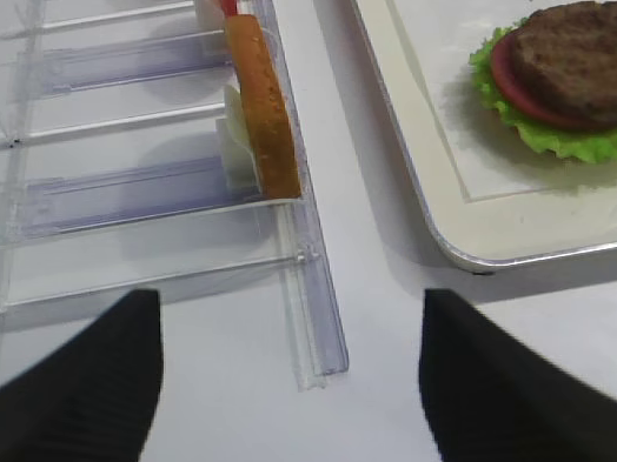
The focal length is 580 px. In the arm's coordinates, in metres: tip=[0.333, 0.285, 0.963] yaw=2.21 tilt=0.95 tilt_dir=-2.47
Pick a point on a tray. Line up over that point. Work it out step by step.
Tray: at (489, 232)
Going straight down, the gripper lands at: (308, 458)
Offset right in the picture ≈ 0.100 m
Offset up in the picture ≈ 0.108 m
Picture right, in the arm's axes = (cos(yaw), sin(yaw)) = (cos(2.21), sin(2.21)) = (-0.597, 0.803)
Picture up, in the arm's axes = (-sin(yaw), cos(yaw)) = (-0.803, -0.597)
Move = offset right × picture right + offset up × picture up = 0.100 × (-0.597, 0.803) + 0.108 × (-0.803, -0.597) = (-0.146, 0.016) m
Goal = tip + move = (0.333, 0.285) + (-0.146, 0.016) = (0.187, 0.301) m
Distance to move = √((-0.146)² + 0.016²) = 0.147 m
Already lined up (within 0.02 m)? 0.147 ≥ 0.02, so no
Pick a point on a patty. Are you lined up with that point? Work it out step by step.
Patty: at (590, 58)
Going straight down, the gripper lands at: (308, 458)
Offset right in the picture ≈ 0.164 m
Offset up in the picture ≈ 0.196 m
Picture right, in the arm's axes = (cos(yaw), sin(yaw)) = (cos(2.21), sin(2.21)) = (-0.597, 0.803)
Picture up, in the arm's axes = (-sin(yaw), cos(yaw)) = (-0.803, -0.597)
Move = offset right × picture right + offset up × picture up = 0.164 × (-0.597, 0.803) + 0.196 × (-0.803, -0.597) = (-0.255, 0.015) m
Goal = tip + move = (0.333, 0.285) + (-0.255, 0.015) = (0.078, 0.300) m
Distance to move = √((-0.255)² + 0.015²) = 0.255 m
Lined up (within 0.02 m)? 0.255 ≥ 0.02, so no
